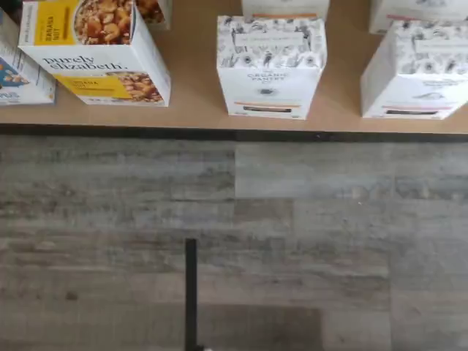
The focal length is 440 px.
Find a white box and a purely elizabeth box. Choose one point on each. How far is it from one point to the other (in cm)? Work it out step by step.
White box: pixel (270, 67), depth: about 50.3 cm
Purely elizabeth box: pixel (99, 51), depth: about 50.8 cm
Gap across the image: about 19.7 cm
Depth gap = 50.8 - 50.3 = 0.5 cm
Distance = sqrt(gap across the image^2 + depth gap^2) = sqrt(19.7^2 + 0.5^2) = 19.7 cm
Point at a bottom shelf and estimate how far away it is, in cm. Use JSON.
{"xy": [191, 88], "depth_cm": 69.3}
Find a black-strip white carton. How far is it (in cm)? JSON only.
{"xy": [416, 69], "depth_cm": 49.5}
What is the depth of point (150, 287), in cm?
72.1
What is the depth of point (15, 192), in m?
0.76
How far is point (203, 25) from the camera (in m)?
0.71
